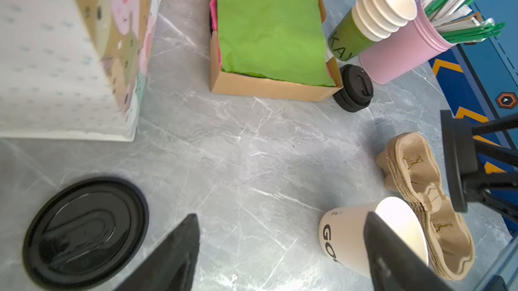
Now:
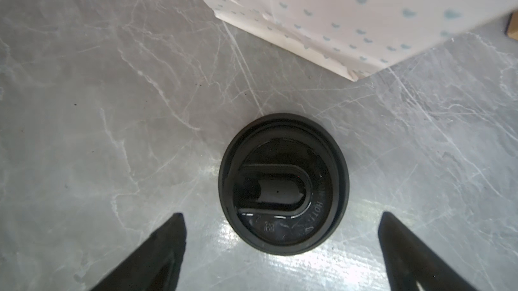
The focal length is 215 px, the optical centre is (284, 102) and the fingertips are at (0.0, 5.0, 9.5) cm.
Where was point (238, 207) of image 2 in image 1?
[49, 263]
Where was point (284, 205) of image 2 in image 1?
[93, 239]
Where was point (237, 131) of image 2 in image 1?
[35, 214]
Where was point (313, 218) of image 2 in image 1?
[118, 237]
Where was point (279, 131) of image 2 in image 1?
[76, 195]
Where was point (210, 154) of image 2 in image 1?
[9, 248]
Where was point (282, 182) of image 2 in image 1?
[89, 224]
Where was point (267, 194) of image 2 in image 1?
[76, 238]
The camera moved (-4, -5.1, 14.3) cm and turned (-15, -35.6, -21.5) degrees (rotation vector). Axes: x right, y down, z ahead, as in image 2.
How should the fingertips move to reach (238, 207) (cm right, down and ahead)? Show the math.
Same point in image 1: (49, 263)
Lens distortion: small
Without the rotation = (49, 263) rotated by (15, 35.6, 21.5) degrees = (230, 114)
Parallax in y = 114 - 207 = -93 px
Pixels from centre = 114 - 102 = 12 px
Depth = (focal length * move down - pixels from centre * move ahead) / parallax = (215 * (-5.1) - 12 * 14.3) / (-93) = (-1096.5 - 171.6) / (-93) = -1268.1 / (-93) = 13.6 cm
Right of the camera: about -2.9 cm
Down from the camera: about 6.2 cm
Offset = (right, down, depth) - fingertips = (-2.9, 6.2, 13.6) - (0.0, 5.0, 9.5) = (-2.9, 1.2, 4.1) cm
If I closed now, would that point be between the fingertips? no
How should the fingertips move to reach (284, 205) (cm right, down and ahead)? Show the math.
Same point in image 1: (93, 239)
Lens distortion: small
Without the rotation = (93, 239) rotated by (15, 35.6, 21.5) degrees = (251, 113)
Parallax in y = 113 - 205 = -92 px
Pixels from centre = 113 - 102 = 11 px
Depth = (focal length * move down - pixels from centre * move ahead) / parallax = (215 * (-5.1) - 11 * 14.3) / (-92) = (-1096.5 - 157.3) / (-92) = -1253.8 / (-92) = 13.6 cm
Right of the camera: about 0.0 cm
Down from the camera: about 6.2 cm
Offset = (right, down, depth) - fingertips = (0.0, 6.2, 13.6) - (0.0, 5.0, 9.5) = (0.0, 1.2, 4.1) cm
If I closed now, would that point be between the fingertips? no
